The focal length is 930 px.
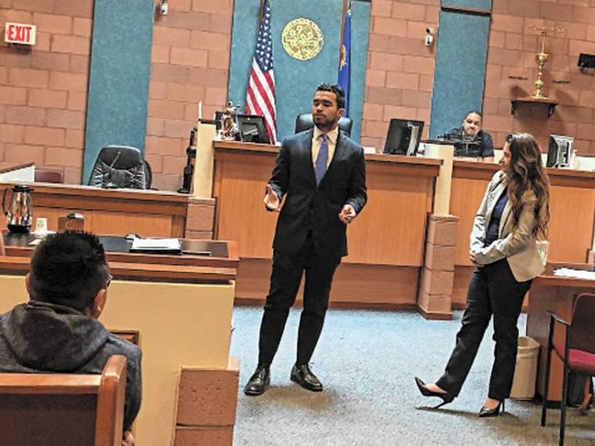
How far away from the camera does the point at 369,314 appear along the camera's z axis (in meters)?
6.79

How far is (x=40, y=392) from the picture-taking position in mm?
1681

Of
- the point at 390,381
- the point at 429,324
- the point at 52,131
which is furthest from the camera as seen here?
the point at 52,131

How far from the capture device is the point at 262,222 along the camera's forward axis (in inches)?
260

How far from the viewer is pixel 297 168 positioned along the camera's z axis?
4.68 m

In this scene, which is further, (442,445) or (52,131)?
(52,131)

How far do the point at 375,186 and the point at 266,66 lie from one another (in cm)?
296

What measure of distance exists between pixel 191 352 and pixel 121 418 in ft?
4.00

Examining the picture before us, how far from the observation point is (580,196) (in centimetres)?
707

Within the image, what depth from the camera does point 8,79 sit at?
29.6ft

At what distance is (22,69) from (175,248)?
6.00 meters

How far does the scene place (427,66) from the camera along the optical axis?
983 centimetres

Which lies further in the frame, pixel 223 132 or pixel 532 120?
pixel 532 120

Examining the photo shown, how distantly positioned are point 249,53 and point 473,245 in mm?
5450

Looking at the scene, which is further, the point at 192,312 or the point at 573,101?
the point at 573,101

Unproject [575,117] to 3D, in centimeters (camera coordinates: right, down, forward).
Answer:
(306, -116, 1019)

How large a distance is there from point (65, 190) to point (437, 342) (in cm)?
266

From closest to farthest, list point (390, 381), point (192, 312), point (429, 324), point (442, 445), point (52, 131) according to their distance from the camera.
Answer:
point (192, 312) → point (442, 445) → point (390, 381) → point (429, 324) → point (52, 131)

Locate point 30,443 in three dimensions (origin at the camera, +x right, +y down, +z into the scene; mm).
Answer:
(-494, 407, 1712)

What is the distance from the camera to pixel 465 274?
7108 millimetres

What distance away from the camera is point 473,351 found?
14.7ft

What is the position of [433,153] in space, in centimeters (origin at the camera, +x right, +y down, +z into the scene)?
(103, -53, 701)

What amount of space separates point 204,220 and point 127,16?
3.59 meters
